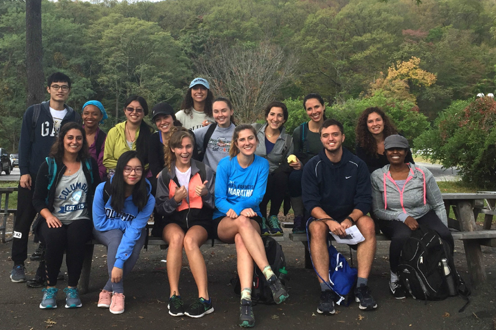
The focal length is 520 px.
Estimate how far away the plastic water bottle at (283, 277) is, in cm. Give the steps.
Edge pixels: (284, 266), (284, 286)
Real size ≈ 17.0 cm
Size in pixels = 286 - 266 = 20 px
Depth = focal length * real size / size in pixels = 520 * 17.0 / 20 = 442.0 cm
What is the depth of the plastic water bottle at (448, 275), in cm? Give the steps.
Edge pixels: (444, 258), (453, 295)
Real size ≈ 32.8 cm
Size in pixels = sqrt((453 - 444)^2 + (295 - 258)^2) = 38 px
Depth = focal length * real size / size in pixels = 520 * 32.8 / 38 = 448.8 cm
